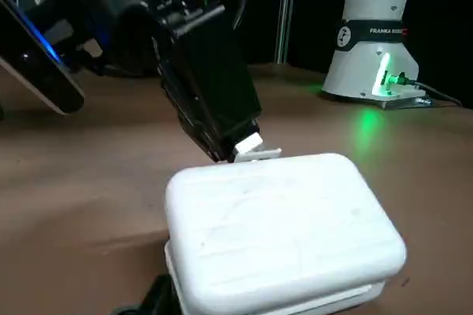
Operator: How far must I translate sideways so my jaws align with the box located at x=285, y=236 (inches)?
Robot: 1.4 in to the right, approximately.
